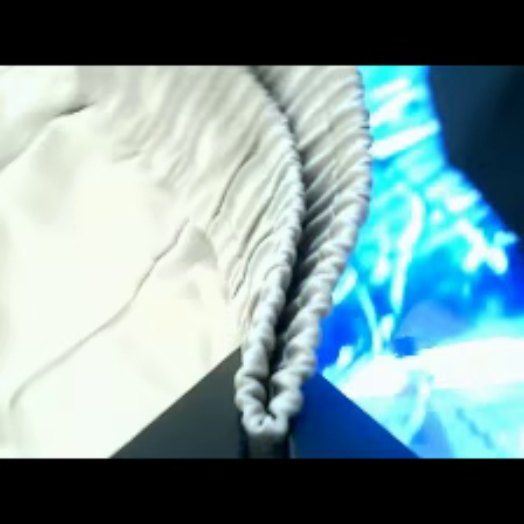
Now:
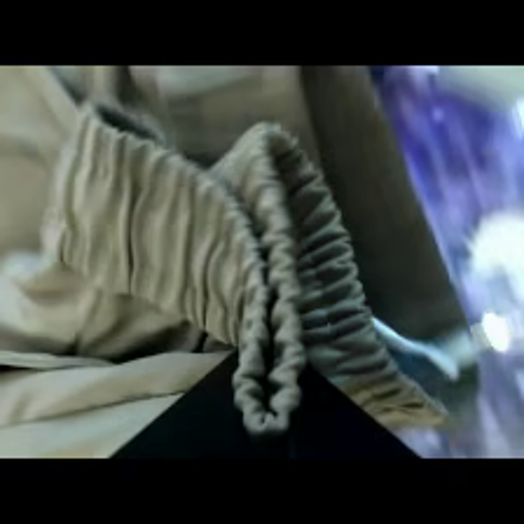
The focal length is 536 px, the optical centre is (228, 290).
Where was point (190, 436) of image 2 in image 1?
on the gripper
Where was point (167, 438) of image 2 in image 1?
on the gripper
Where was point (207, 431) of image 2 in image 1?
on the gripper
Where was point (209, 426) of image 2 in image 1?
on the gripper
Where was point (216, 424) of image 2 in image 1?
on the gripper
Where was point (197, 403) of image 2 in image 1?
on the gripper
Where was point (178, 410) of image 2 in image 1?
on the gripper
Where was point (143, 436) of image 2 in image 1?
on the gripper
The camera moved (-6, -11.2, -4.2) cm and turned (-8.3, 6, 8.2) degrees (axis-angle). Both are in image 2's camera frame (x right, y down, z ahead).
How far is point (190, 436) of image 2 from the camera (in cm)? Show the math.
Same point in image 1: it moves with the camera, so can't triangulate
Depth by eye ≈ 11.0 cm
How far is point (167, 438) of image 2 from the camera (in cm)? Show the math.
Same point in image 1: it moves with the camera, so can't triangulate
Depth by eye ≈ 10.9 cm
